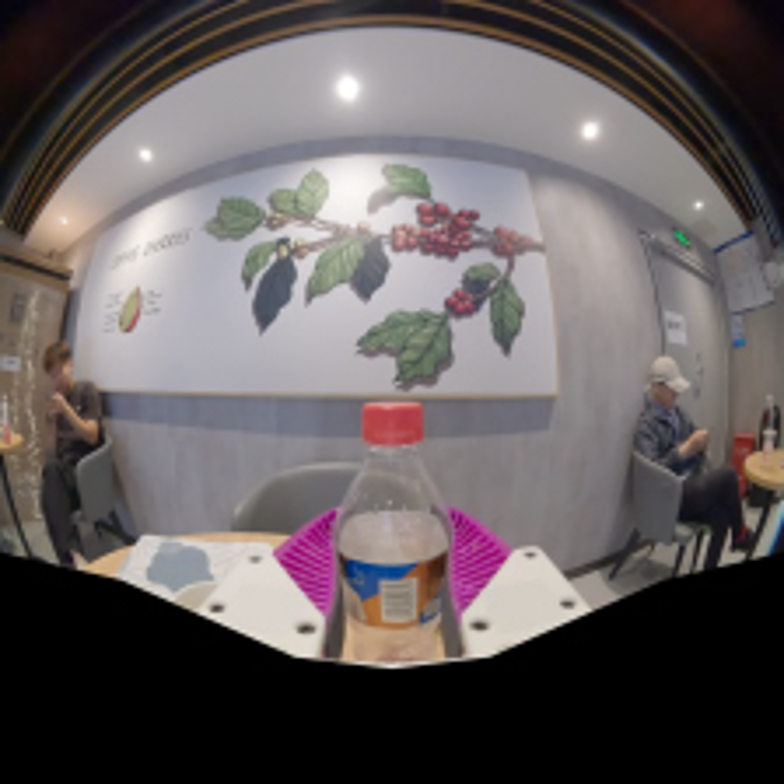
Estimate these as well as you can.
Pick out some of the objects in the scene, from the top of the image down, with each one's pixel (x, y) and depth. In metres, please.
- coffee plant wall picture: [358, 274]; 1.213 m
- gray chair: [285, 502]; 1.001 m
- white printed paper: [162, 565]; 0.299 m

